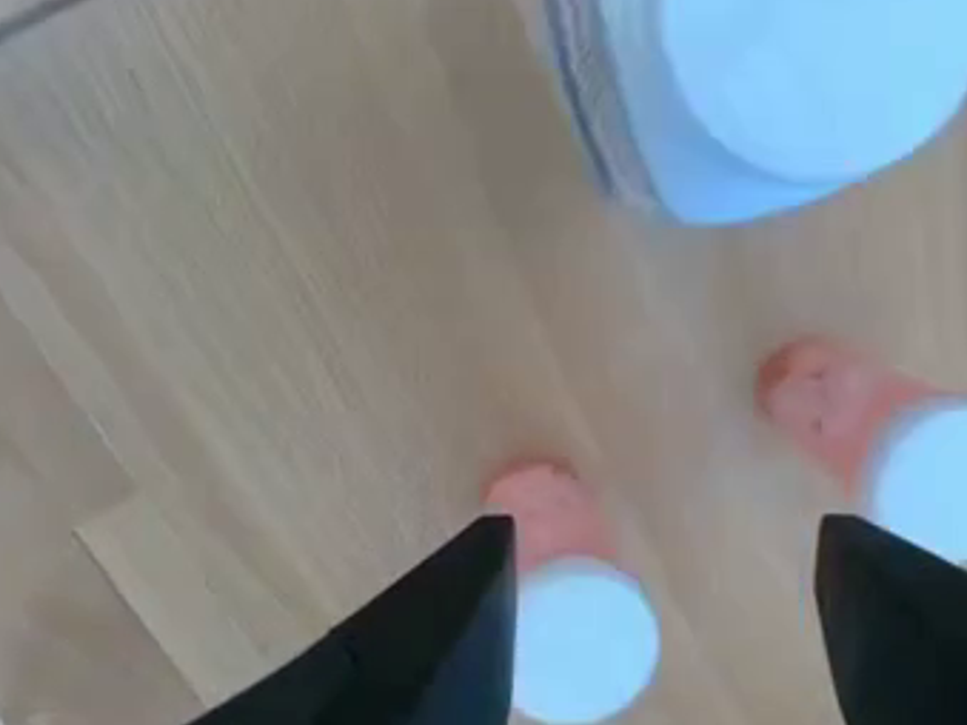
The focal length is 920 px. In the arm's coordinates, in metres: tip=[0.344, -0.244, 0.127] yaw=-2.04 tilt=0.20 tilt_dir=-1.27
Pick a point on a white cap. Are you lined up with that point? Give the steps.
White cap: at (586, 635)
Where the gripper would land: (558, 416)
Error right in the picture ≈ -0.004 m
Error up in the picture ≈ -0.021 m
Picture right, in the arm's axes = (cos(yaw), sin(yaw)) = (cos(-2.04), sin(-2.04)) = (-0.452, -0.892)
Picture up, in the arm's axes = (-sin(yaw), cos(yaw)) = (0.892, -0.452)
Move = error right × picture right + error up × picture up = -0.004 × (-0.452, -0.892) + (-0.021) × (0.892, -0.452) = (-0.017, 0.013) m
Target = tip + move = (0.344, -0.244) + (-0.017, 0.013) = (0.327, -0.231) m
Length of the move = √((-0.017)² + 0.013²) = 0.021 m
Lined up (within 0.02 m)? 0.021 ≥ 0.02, so no
